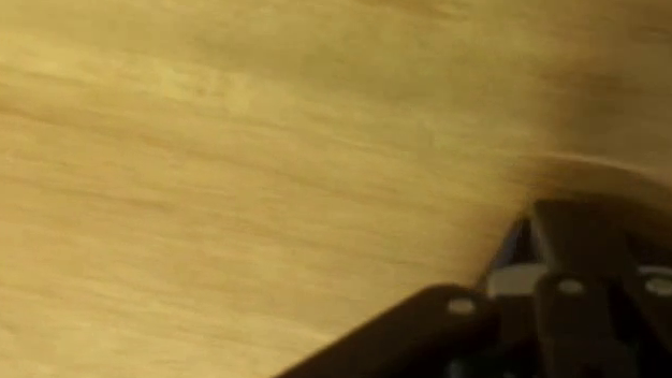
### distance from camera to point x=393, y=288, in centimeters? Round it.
The depth is 20 cm.

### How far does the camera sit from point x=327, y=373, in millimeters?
About 105 mm.

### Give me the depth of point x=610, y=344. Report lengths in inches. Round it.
About 4 in from the camera.

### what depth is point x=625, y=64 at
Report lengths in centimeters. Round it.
About 16 cm.

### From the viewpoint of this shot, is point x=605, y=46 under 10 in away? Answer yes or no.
yes

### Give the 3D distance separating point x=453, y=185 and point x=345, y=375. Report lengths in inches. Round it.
Around 4 in, point to point.

